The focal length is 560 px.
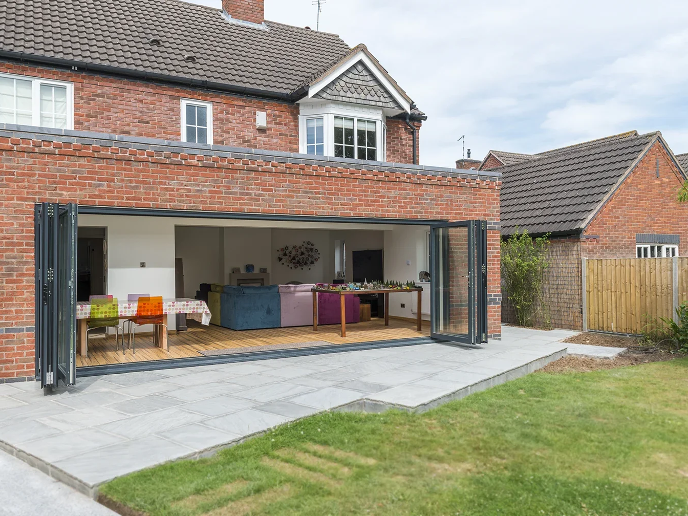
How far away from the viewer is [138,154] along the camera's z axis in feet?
27.1

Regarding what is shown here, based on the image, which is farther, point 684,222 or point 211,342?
point 684,222

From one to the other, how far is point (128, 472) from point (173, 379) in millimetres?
3604

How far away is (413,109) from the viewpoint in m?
14.1

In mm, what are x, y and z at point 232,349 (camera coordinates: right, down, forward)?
(-1951, 1592, 9733)

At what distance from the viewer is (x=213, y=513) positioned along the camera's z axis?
368cm

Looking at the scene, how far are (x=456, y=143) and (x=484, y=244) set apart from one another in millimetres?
22905

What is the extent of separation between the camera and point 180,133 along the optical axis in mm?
11755

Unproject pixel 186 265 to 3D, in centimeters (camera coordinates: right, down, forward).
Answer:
(-478, 24, 1691)

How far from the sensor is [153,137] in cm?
1147

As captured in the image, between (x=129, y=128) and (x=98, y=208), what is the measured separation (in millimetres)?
3867

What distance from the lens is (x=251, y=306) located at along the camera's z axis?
484 inches

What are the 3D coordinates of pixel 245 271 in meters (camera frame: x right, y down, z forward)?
(-2.96, 0.41, 16.77)

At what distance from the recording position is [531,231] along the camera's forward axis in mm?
13894

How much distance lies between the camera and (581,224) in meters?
12.7

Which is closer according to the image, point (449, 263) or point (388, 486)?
point (388, 486)

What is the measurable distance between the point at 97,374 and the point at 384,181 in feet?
19.2

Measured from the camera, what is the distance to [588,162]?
48.6 feet

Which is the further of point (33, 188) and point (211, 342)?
point (211, 342)

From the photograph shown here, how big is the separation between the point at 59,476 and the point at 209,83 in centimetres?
935

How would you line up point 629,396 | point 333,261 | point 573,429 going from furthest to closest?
point 333,261
point 629,396
point 573,429

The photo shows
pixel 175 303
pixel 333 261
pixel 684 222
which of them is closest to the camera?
pixel 175 303

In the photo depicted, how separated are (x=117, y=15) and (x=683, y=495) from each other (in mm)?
13972
